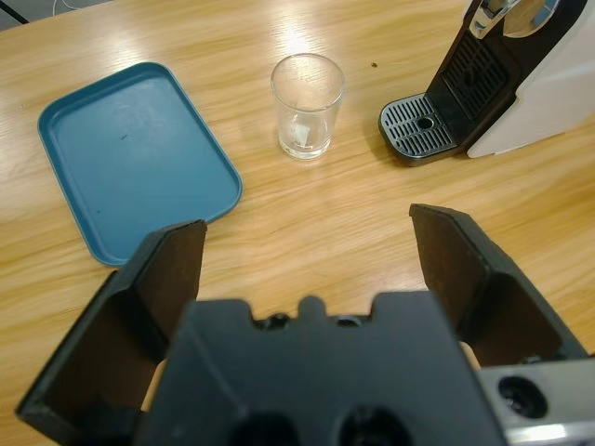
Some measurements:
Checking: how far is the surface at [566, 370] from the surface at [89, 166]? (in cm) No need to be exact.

41 cm

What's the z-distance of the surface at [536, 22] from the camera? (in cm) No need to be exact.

19 cm

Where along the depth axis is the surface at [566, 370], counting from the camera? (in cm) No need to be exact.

5 cm

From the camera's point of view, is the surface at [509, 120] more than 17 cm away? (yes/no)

Yes

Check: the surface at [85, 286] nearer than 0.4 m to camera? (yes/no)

Yes

